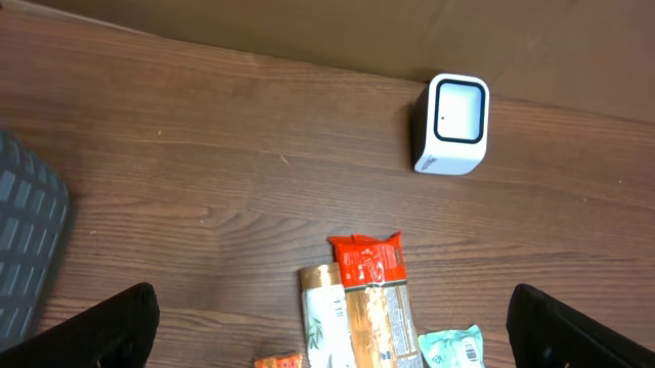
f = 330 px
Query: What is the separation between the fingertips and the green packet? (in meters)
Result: 0.396 metres
